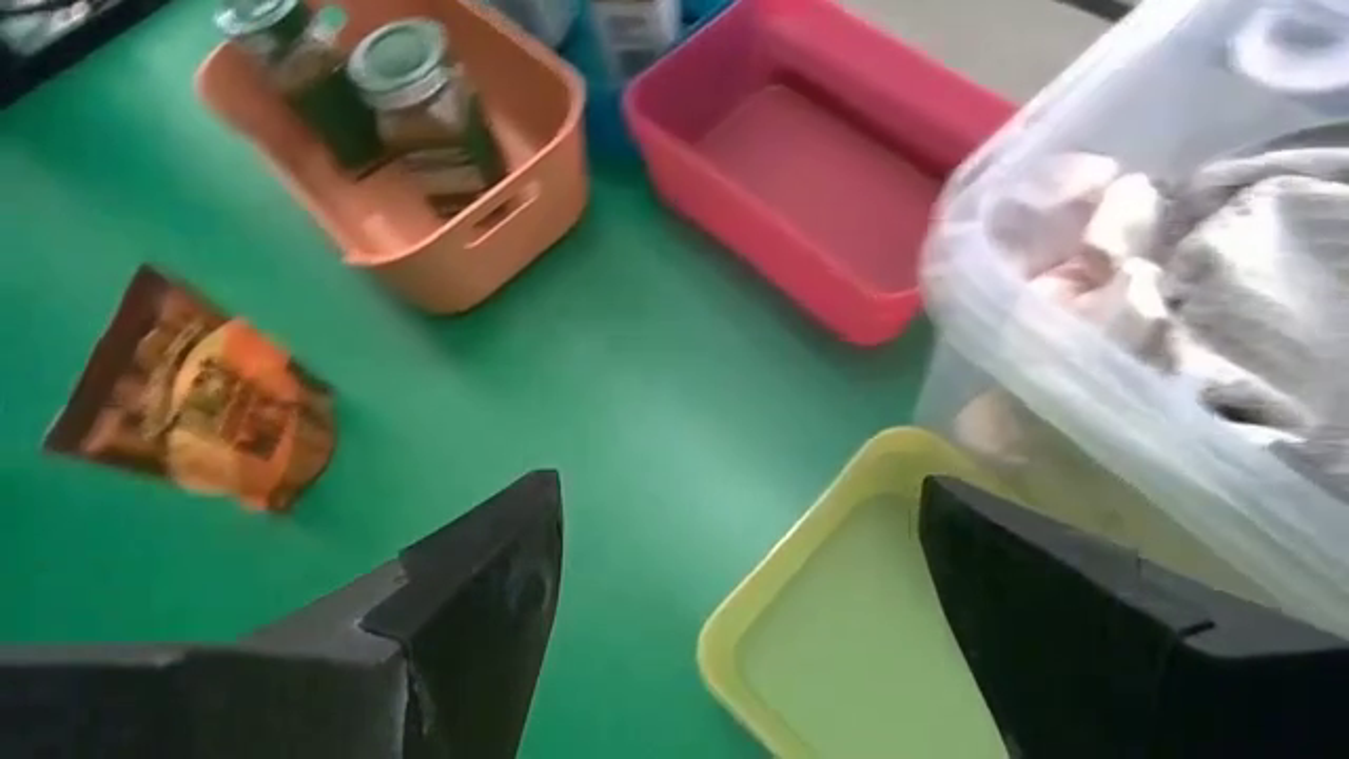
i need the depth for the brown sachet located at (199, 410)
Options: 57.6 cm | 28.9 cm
28.9 cm
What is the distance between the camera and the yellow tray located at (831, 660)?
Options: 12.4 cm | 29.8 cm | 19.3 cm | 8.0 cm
29.8 cm
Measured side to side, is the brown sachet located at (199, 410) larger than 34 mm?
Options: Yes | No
Yes
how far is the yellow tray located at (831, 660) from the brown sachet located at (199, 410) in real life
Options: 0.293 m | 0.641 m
0.293 m
